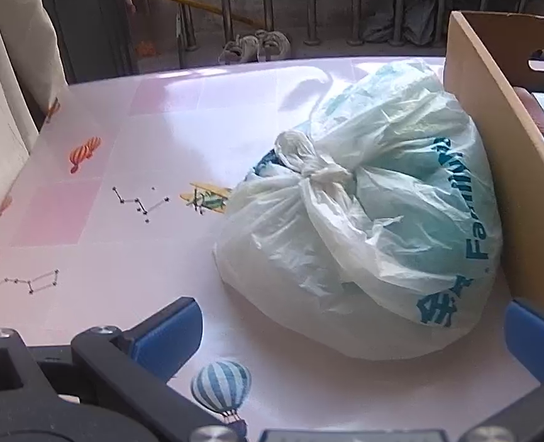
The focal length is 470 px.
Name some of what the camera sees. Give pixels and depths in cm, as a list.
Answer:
- pink table [111, 166]: 51.3 cm

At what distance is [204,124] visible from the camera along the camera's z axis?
0.54 meters

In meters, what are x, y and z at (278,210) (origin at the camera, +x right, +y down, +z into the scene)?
(0.005, -0.007, 0.332)

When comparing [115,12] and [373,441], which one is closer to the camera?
[373,441]

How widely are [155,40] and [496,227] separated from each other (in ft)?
4.80

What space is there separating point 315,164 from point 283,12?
133.4cm

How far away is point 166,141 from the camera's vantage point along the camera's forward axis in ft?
1.73

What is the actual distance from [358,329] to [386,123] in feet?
0.49

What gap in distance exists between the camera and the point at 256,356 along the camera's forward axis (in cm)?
32.9

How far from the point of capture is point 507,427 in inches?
2.34

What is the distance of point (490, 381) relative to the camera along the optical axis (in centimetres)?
28.4

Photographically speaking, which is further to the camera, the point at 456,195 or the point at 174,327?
the point at 456,195

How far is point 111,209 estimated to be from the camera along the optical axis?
1.528 ft

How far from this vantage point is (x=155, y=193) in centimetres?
47.1

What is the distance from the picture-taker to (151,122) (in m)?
0.56

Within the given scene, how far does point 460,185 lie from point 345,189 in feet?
0.27

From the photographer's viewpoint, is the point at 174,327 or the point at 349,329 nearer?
the point at 174,327

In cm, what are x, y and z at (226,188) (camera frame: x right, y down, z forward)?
(-4.5, -3.1, 45.9)
